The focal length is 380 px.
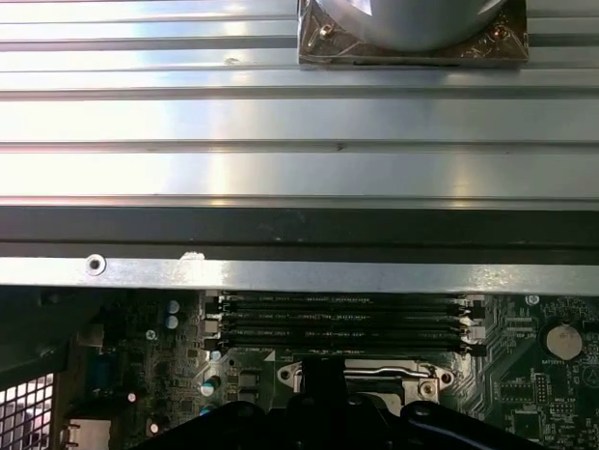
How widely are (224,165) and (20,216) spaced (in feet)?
0.619

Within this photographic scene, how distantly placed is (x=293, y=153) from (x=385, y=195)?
0.071 m

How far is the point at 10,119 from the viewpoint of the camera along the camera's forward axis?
10.96 inches

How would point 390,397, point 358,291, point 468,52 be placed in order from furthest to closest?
point 468,52
point 390,397
point 358,291

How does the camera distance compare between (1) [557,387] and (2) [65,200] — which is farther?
(2) [65,200]

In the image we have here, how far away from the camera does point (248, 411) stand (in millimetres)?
105

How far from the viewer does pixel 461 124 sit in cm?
26.9

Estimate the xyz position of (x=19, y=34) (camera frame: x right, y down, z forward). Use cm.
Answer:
(-21.3, -14.5, 28.8)

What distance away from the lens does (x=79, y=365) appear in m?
0.211

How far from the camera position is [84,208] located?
0.088m

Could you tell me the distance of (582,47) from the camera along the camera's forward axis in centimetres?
27.1

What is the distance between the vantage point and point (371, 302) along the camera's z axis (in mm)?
228

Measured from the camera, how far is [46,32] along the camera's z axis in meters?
0.288

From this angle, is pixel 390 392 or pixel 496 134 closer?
pixel 390 392

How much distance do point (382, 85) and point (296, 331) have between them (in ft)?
0.590

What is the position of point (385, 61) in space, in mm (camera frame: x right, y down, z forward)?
(61, -115, 270)

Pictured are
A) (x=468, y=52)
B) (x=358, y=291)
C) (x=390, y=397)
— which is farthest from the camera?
(x=468, y=52)

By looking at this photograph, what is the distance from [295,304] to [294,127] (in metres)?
0.124

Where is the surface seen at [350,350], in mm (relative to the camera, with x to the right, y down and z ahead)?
(30, 73, 224)

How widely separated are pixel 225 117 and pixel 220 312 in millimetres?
139

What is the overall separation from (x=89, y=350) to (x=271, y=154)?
16.8 centimetres

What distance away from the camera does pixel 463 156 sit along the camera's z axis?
0.877 feet

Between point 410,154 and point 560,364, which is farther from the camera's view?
point 410,154
